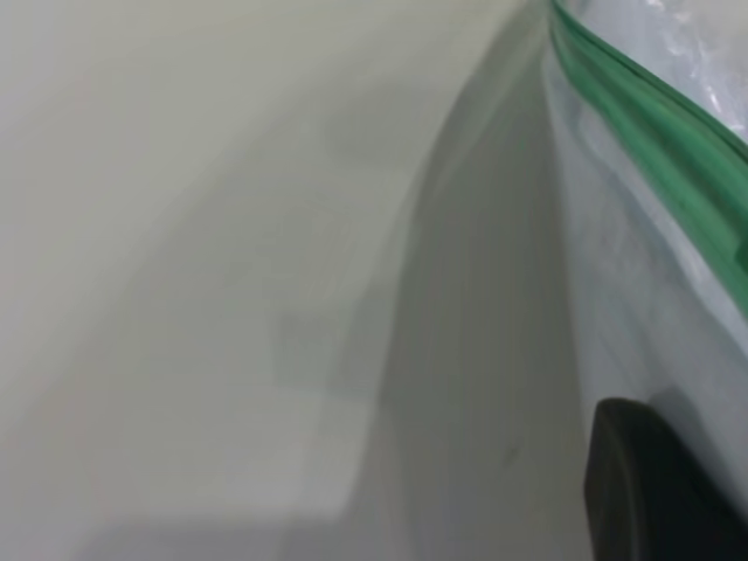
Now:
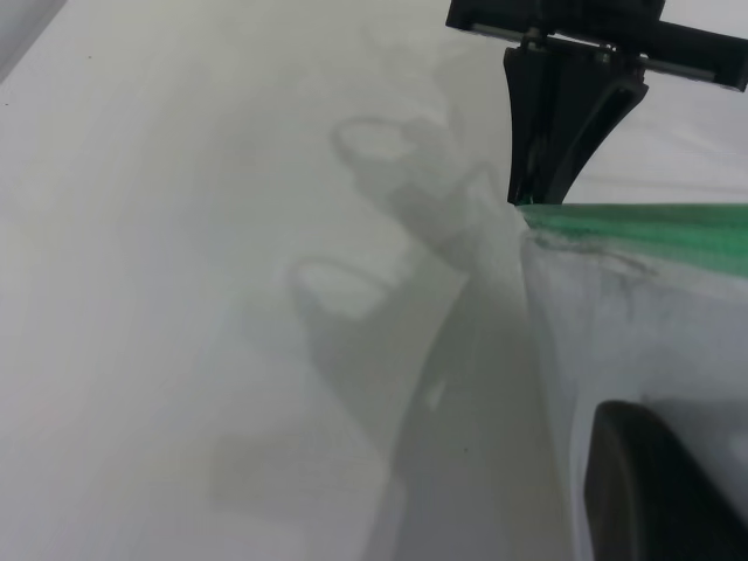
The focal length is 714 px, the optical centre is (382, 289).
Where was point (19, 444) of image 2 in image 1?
[160, 131]
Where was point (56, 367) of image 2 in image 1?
[207, 60]
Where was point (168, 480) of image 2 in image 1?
[307, 211]
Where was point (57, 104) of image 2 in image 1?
out of view
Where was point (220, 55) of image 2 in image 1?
out of view
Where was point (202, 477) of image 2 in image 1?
[342, 217]
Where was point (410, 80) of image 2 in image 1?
out of view
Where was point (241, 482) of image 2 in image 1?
[380, 233]
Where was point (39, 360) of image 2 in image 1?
[190, 47]
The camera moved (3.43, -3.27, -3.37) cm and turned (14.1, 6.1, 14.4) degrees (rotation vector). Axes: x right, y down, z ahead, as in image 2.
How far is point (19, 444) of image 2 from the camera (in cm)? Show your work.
Match in image 1: (160, 131)
Lens distortion: small
Corrected for the turn = (160, 131) rotated by (-14.1, -6.1, -14.4) degrees = (66, 376)
Parallax in y = 376 − 444 = -68 px
Pixels from centre = 376 − 289 = 87 px
Depth = (focal length × move down − pixels from centre × move ahead) ÷ parallax = (714 × (-3.27) − 87 × (-3.37)) ÷ (-68) = (-2334.78 − (-293.19)) ÷ (-68) = -2041.59 ÷ (-68) = 30.0 cm
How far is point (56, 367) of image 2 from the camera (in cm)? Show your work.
Match in image 1: (207, 60)
Lens distortion: small
Corrected for the turn = (207, 60) rotated by (-14.1, -6.1, -14.4) degrees = (103, 296)
Parallax in y = 296 − 367 = -71 px
Pixels from centre = 296 − 289 = 7 px
Depth = (focal length × move down − pixels from centre × move ahead) ÷ parallax = (714 × (-3.27) − 7 × (-3.37)) ÷ (-71) = (-2334.78 − (-23.59)) ÷ (-71) = -2311.19 ÷ (-71) = 32.6 cm
